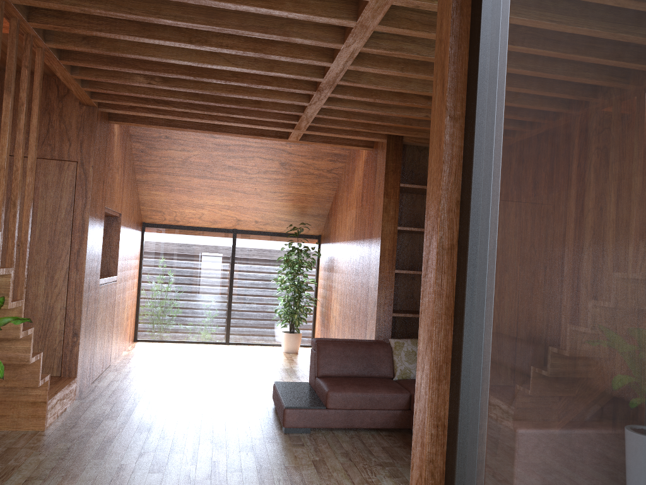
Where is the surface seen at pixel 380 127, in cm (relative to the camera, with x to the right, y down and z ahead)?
(40, -98, 462)

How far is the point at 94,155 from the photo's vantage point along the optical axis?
443 centimetres

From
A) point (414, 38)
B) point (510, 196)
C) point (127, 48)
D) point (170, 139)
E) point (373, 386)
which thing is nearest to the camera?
point (510, 196)

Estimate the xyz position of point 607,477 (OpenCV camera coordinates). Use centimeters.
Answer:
(44, 37, 88)

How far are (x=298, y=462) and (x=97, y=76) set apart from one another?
275 cm

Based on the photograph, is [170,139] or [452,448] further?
[170,139]

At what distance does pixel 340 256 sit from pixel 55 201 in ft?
10.2

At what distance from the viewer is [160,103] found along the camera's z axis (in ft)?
14.0

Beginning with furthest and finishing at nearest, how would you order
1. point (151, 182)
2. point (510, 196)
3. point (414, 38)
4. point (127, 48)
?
point (151, 182) → point (127, 48) → point (414, 38) → point (510, 196)

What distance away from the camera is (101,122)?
4.57 m

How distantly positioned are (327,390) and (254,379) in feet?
5.71

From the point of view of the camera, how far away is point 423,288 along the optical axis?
1499 mm

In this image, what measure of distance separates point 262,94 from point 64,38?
127 centimetres

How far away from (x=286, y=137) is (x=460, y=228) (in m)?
3.92

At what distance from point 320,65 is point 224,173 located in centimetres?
363

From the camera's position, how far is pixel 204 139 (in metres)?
6.09

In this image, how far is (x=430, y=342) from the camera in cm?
143

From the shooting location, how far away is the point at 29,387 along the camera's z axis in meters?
3.57

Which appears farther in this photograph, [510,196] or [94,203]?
[94,203]

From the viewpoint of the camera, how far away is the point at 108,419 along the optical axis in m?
3.90

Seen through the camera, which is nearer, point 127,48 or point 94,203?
point 127,48

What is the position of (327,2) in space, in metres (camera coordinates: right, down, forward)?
(-0.02, -1.10, 2.54)

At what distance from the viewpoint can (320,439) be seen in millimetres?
3751
